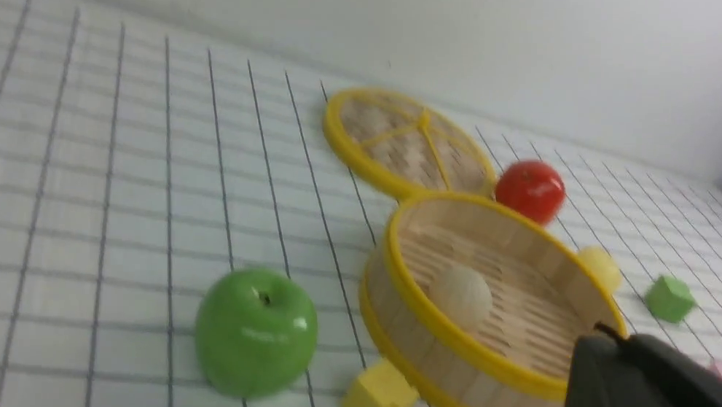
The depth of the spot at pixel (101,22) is 74.9 centimetres.
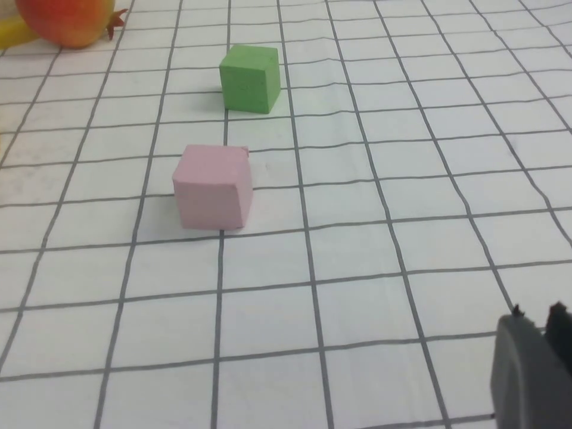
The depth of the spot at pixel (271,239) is 30.3 centimetres.
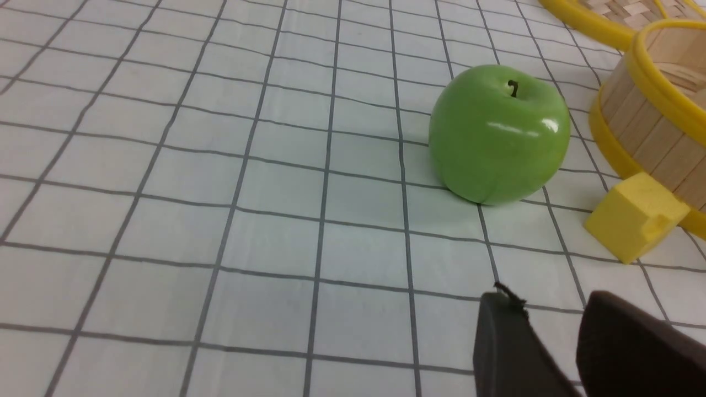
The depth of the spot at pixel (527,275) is 27.2 centimetres.
